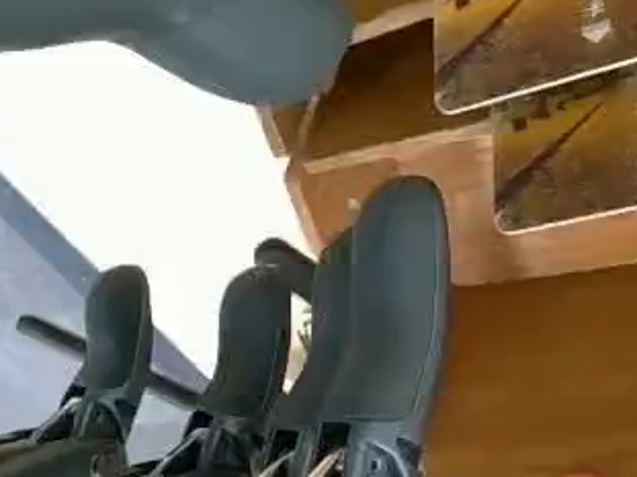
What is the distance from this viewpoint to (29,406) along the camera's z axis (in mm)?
2366

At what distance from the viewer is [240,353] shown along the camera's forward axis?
0.16m

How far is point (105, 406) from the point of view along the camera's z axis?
0.16 meters

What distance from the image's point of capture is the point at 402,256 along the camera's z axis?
0.442 feet

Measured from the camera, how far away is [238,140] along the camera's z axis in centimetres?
33.9
